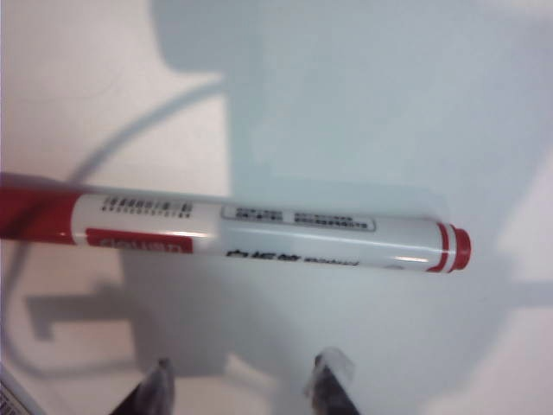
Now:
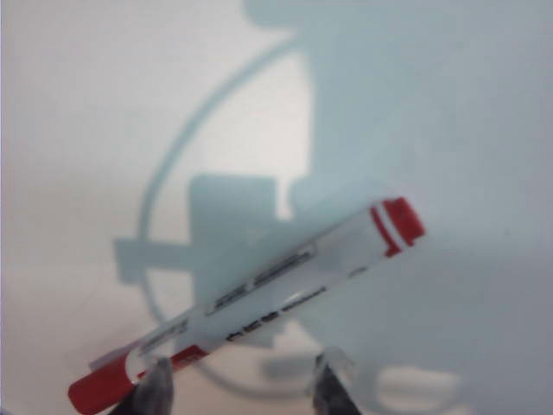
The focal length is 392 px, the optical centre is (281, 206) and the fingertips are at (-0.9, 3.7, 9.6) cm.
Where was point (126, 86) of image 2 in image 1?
out of view
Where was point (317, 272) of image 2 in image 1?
[364, 247]
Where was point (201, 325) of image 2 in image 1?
[212, 223]
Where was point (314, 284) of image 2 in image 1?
[352, 255]
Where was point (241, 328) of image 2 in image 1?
[253, 252]
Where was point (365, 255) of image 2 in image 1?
[416, 258]
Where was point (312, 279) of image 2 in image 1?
[355, 249]
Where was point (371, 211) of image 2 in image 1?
[440, 226]
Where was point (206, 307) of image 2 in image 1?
[222, 208]
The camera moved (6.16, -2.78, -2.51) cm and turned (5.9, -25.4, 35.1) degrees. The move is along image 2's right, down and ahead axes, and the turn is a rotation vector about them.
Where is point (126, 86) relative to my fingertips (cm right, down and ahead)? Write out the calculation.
In image 1: out of view, so can't triangulate
Depth by eye ≈ 12.3 cm
Right of the camera = (x - centre x) · depth / focal length = (126 - 281) · 12.3 / 392 = -4.9 cm
Down from the camera = (y - centre y) · depth / focal length = (86 - 206) · 12.3 / 392 = -3.8 cm
Offset = (right, down, depth) - fingertips = (-4.9, -3.8, 12.3) - (-0.9, 3.7, 9.6) = (-4.0, -7.5, 2.7) cm
If I closed now, would that point be between the fingertips? no
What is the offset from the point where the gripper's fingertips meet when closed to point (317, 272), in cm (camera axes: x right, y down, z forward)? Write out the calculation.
In image 1: (364, 247)
Lens distortion: small
Without the rotation = (364, 247) rotated by (-5.9, 25.4, -35.1) degrees = (596, 170)
Shift in x = 596 - 317 = 279 px
Pixels from centre = 596 - 281 = 315 px
Depth = (focal length · move right - pixels from centre · move ahead) / shift = (392 · 6.16 - 315 · (-2.51)) / 279 = (2414.72 - (-790.65)) / 279 = 3205.37 / 279 = 11.5 cm
Right of the camera = (x - centre x) · depth / focal length = (317 - 281) · 11.5 / 392 = 1.1 cm
Down from the camera = (y - centre y) · depth / focal length = (272 - 206) · 11.5 / 392 = 1.9 cm
Offset = (right, down, depth) - fingertips = (1.1, 1.9, 11.5) - (-0.9, 3.7, 9.6) = (2.0, -1.8, 1.9) cm
If I closed now, would that point be between the fingertips? no
